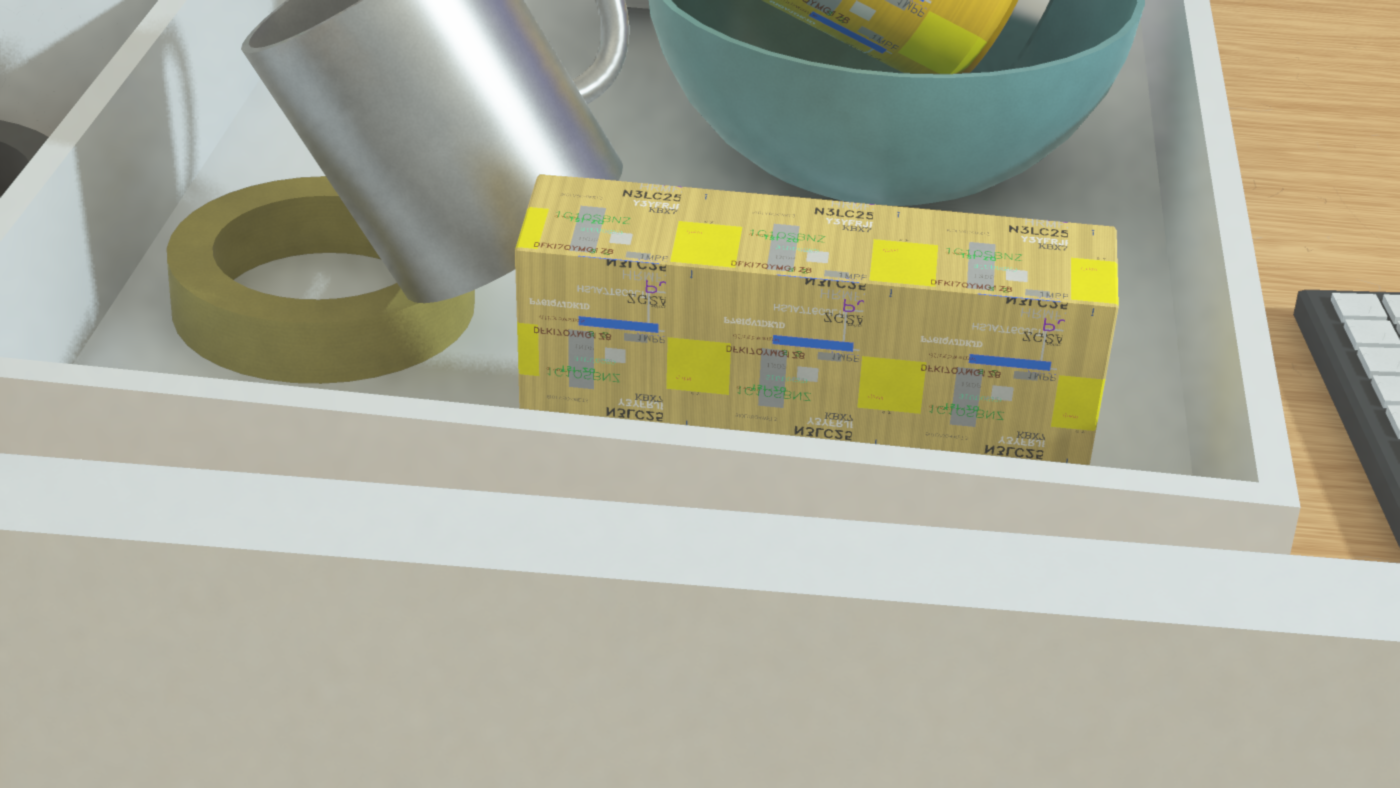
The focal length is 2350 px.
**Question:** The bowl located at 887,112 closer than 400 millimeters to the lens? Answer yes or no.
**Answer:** No.

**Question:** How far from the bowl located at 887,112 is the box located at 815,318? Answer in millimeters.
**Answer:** About 171 millimeters.

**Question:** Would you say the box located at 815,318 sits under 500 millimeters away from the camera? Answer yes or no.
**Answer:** No.

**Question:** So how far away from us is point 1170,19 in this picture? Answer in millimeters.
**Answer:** About 975 millimeters.

